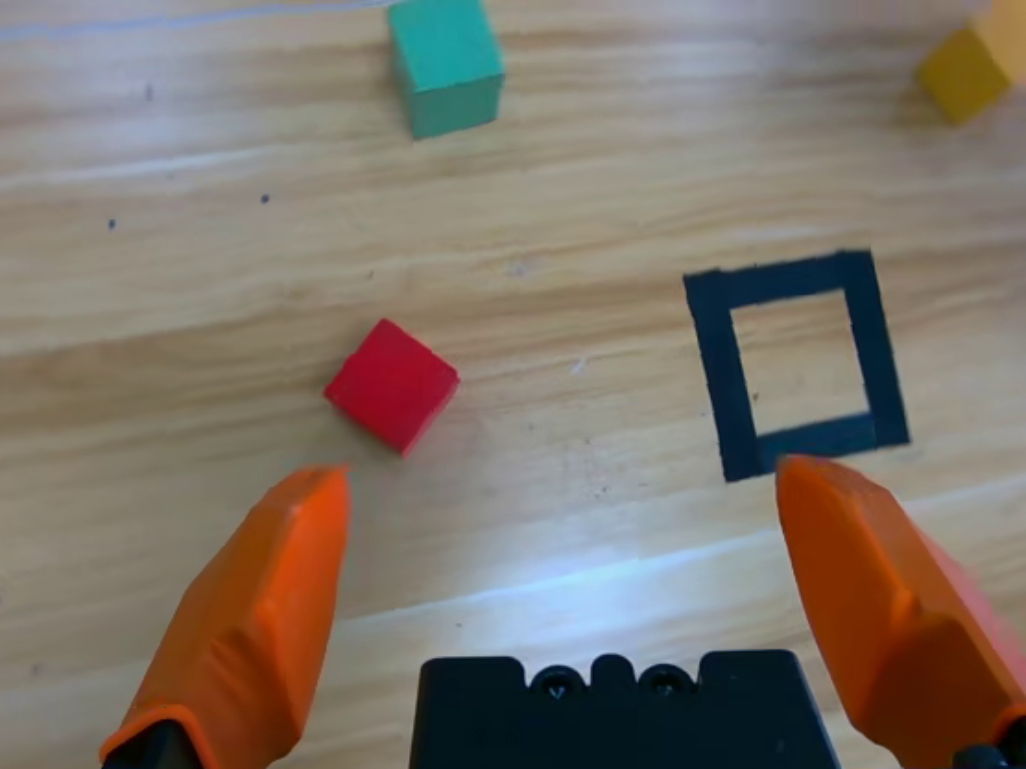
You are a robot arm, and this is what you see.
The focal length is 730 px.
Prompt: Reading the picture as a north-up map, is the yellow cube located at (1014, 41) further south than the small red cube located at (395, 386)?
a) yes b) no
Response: b

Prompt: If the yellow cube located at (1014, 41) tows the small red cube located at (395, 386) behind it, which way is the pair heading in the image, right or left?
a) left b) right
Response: b

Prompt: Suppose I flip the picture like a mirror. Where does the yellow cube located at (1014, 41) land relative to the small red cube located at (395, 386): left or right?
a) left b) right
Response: a

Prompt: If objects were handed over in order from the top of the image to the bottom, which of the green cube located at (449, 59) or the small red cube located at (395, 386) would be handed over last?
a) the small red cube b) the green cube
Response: a

